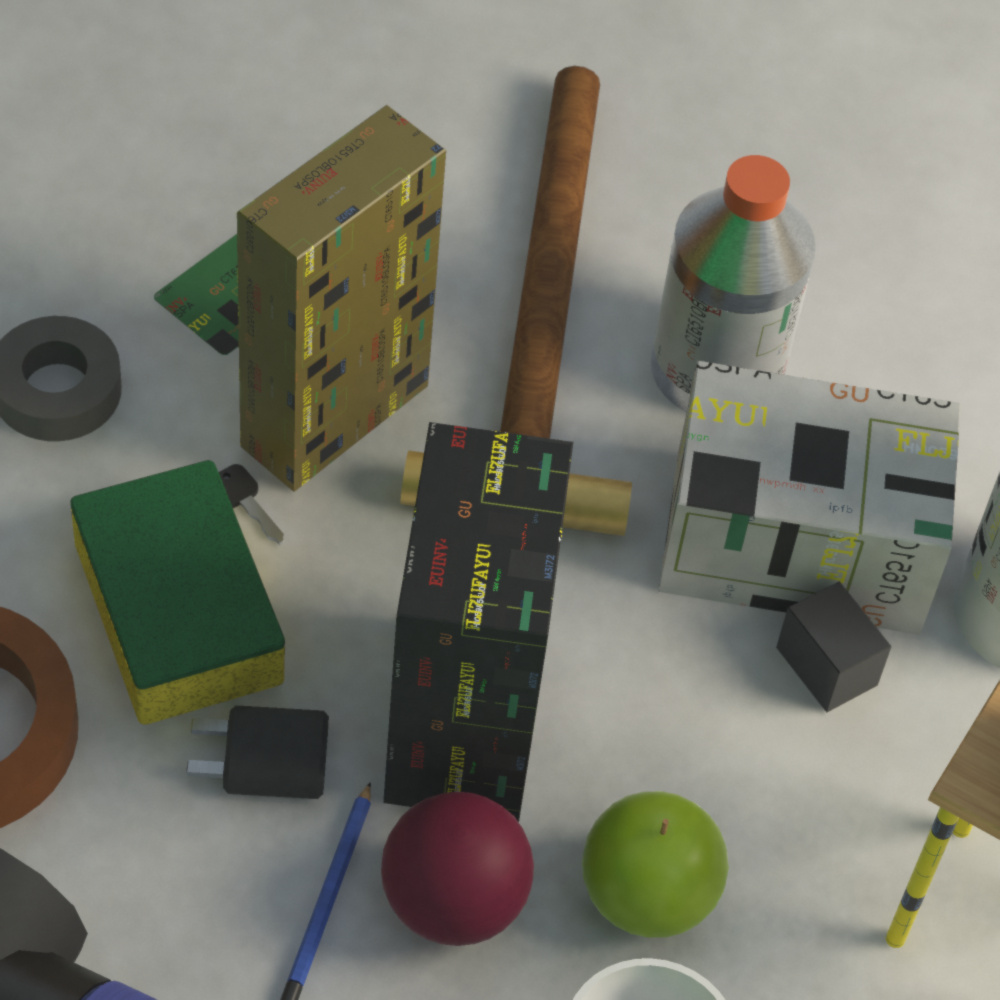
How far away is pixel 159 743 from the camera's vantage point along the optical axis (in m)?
1.263

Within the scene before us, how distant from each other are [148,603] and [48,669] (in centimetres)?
5.4

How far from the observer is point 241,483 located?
4.410 ft

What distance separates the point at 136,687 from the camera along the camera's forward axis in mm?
1243

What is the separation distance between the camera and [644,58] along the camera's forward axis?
5.020ft

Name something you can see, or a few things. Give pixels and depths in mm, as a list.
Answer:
- charger [267,751]: 1244 mm
- hammer [552,303]: 1394 mm

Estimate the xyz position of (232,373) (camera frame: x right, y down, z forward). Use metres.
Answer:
(-0.135, -0.064, 1.386)

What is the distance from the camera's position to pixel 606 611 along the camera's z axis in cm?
132.0

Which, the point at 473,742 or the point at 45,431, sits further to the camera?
the point at 45,431

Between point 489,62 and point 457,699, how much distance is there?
480 millimetres

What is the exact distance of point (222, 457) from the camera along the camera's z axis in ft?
4.450

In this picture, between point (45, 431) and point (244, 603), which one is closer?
point (244, 603)

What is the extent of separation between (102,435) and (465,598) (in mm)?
304

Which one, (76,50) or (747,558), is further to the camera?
(76,50)

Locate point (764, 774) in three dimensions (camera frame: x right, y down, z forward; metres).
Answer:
(0.123, 0.127, 1.275)

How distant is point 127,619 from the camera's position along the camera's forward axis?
1.254 m

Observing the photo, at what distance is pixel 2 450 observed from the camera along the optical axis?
1.350 metres

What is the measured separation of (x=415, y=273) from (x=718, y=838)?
0.305 meters
